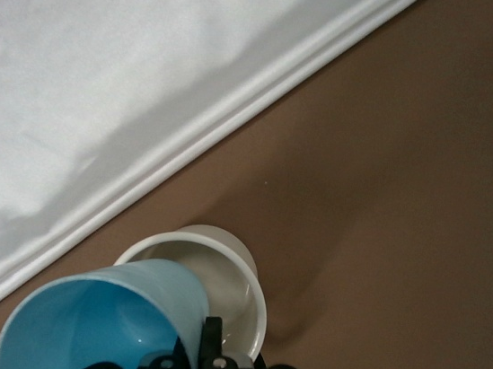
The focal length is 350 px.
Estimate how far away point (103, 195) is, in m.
0.27
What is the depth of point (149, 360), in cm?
12.5
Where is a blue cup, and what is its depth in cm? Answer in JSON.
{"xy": [118, 314], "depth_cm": 19.4}
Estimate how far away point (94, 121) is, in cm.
27.1
